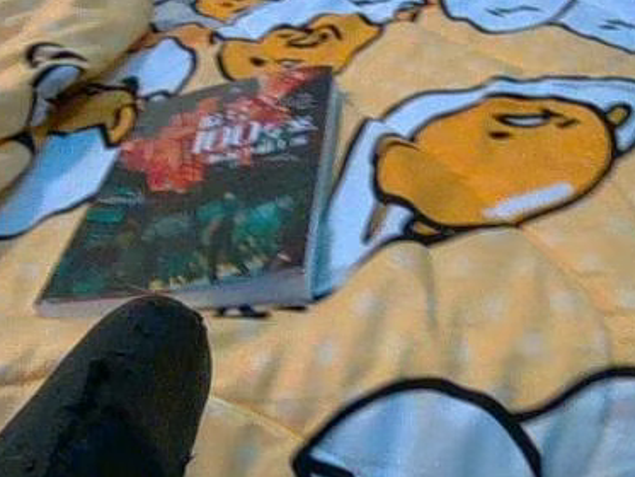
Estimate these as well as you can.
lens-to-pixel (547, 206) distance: 34 cm.
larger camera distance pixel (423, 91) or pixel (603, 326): Pixel (423, 91).
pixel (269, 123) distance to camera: 44 cm.
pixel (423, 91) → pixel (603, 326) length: 22 cm.
